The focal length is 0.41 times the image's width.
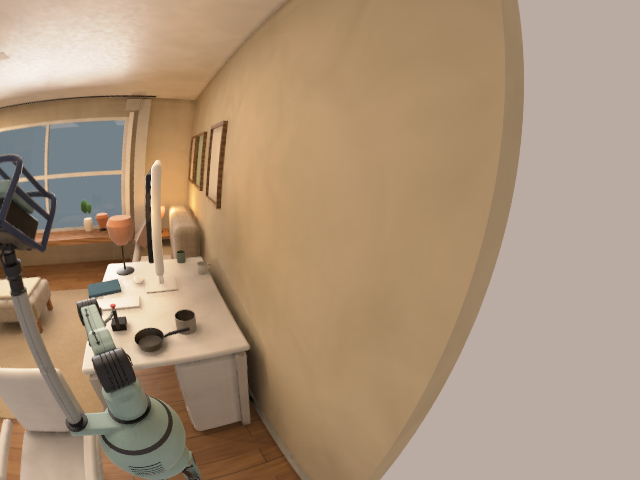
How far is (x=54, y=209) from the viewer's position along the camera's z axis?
41.3 centimetres

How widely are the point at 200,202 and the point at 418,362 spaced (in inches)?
114.33

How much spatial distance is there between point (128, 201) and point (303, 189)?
379.6 cm

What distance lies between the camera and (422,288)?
0.562 meters

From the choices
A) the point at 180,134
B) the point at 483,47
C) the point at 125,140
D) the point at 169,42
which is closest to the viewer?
the point at 483,47

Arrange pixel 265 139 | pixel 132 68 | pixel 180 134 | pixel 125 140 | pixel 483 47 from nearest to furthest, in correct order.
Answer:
pixel 483 47, pixel 265 139, pixel 132 68, pixel 125 140, pixel 180 134

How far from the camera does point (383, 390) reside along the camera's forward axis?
0.666 m

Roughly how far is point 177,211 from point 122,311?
2090 mm

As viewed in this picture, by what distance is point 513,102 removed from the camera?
0.391 metres

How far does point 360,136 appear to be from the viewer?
0.692 meters

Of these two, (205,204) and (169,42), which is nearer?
(169,42)

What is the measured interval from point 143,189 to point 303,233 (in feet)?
12.093

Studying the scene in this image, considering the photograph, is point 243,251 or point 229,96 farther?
point 229,96

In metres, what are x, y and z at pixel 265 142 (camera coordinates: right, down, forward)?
(-0.268, -0.480, 1.221)

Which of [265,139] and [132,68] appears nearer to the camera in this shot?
[265,139]

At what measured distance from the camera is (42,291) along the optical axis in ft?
5.597

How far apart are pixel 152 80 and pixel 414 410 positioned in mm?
3742

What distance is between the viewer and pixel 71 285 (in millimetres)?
2538

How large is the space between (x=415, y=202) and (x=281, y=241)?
68.1 centimetres

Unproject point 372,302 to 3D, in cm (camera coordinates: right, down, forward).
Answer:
(14.3, 17.0, 69.7)

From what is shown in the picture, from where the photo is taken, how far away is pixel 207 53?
1745 mm

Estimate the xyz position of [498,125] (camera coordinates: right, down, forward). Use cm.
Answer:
(33.3, -21.4, 38.2)

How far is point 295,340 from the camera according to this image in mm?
1083
